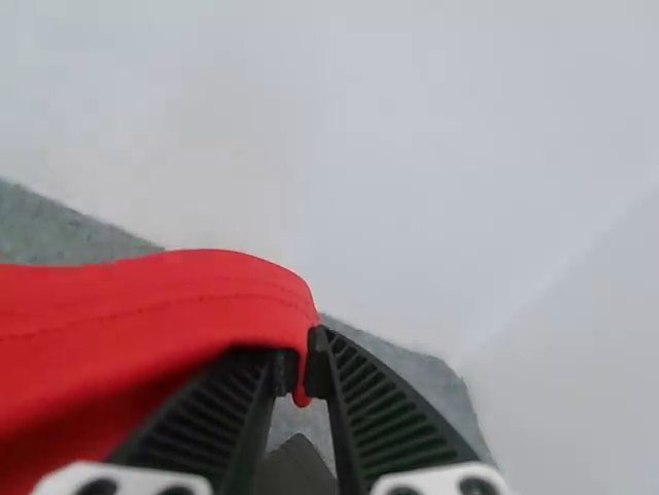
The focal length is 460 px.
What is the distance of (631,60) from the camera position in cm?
40.5

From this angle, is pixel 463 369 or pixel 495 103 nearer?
pixel 495 103

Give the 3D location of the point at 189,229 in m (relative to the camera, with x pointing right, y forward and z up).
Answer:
(-0.159, 0.497, 0.020)

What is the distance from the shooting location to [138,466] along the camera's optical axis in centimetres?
7.4

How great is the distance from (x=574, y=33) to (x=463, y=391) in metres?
0.41

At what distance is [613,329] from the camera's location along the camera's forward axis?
455 mm

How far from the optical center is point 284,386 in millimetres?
121

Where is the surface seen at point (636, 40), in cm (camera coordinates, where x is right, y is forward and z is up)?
(25.5, 39.6, 17.7)

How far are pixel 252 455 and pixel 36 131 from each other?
0.44 meters

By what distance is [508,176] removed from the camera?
47.1cm

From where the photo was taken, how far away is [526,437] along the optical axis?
1.677ft

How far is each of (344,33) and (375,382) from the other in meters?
0.36

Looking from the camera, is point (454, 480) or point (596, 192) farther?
point (596, 192)

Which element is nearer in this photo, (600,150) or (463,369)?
(600,150)

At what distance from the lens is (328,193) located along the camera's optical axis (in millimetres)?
493

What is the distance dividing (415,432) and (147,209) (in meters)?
0.45

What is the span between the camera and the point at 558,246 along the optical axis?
20.54 inches
